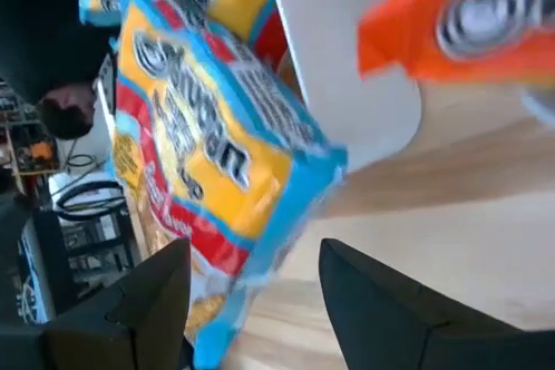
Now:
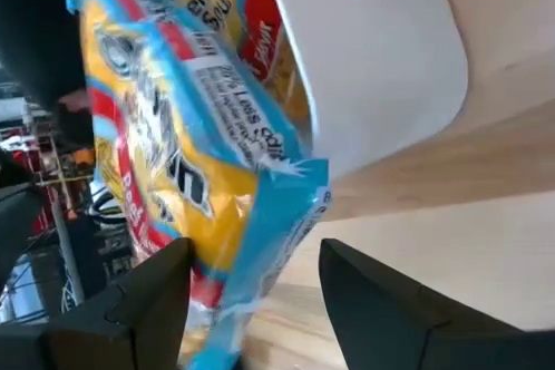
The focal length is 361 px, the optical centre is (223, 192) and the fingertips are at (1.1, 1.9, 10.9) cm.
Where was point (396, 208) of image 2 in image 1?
[365, 211]
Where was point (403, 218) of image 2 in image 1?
[373, 220]
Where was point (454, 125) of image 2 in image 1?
[410, 147]
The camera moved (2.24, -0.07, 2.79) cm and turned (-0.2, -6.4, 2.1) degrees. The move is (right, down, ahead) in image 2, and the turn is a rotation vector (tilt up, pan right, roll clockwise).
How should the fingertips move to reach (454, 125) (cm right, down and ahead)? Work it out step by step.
Match in image 1: (410, 147)
Lens distortion: small
Without the rotation = (410, 147) rotated by (0.2, 6.4, -2.1) degrees = (463, 135)
Parallax in y = 135 − 125 = 10 px
Pixels from centre = 135 − 192 = -57 px
Depth = (focal length × move down − pixels from centre × move ahead) ÷ parallax = (361 × (-0.07) − (-57) × 2.79) ÷ 10 = (-25.27 − (-159.03)) ÷ 10 = 133.76 ÷ 10 = 13.4 cm
Right of the camera = (x − centre x) × depth ÷ focal length = (454 − 223) × 13.4 ÷ 361 = 8.6 cm
Down from the camera = (y − centre y) × depth ÷ focal length = (125 − 192) × 13.4 ÷ 361 = -2.5 cm
From the fingertips = (right, down, depth) − fingertips = (8.6, -2.5, 13.4) − (1.1, 1.9, 10.9) = (7.5, -4.4, 2.5) cm
Between the fingers? no
